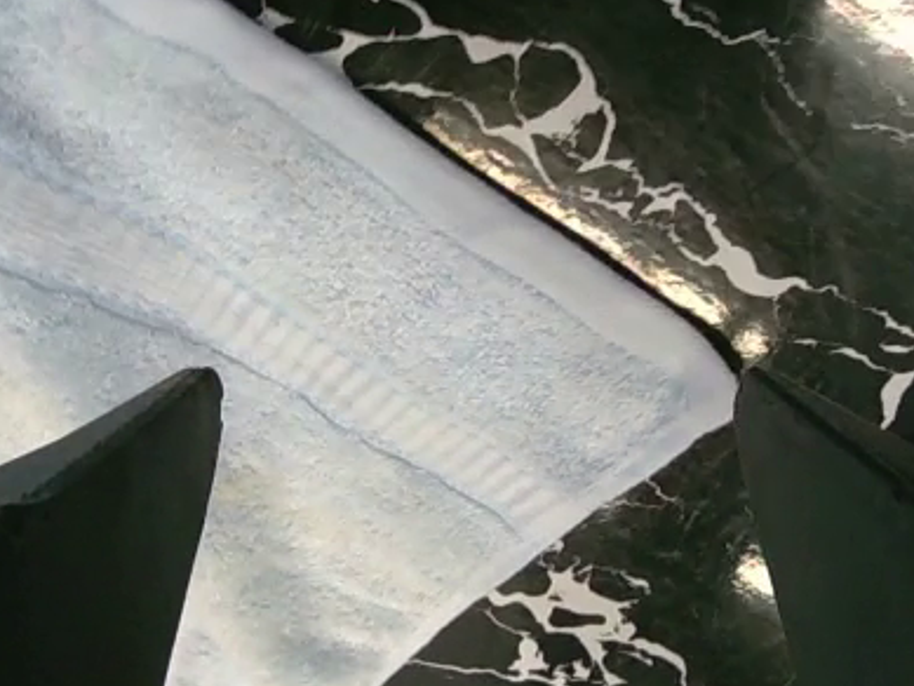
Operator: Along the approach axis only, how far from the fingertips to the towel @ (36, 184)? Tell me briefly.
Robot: Along the tool axis, the towel @ (36, 184) sits beyond the tool tip by 7.9 cm.
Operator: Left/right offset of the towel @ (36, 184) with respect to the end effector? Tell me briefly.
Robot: The off-center distance of the towel @ (36, 184) from the gripper centerline is 10.8 cm left.
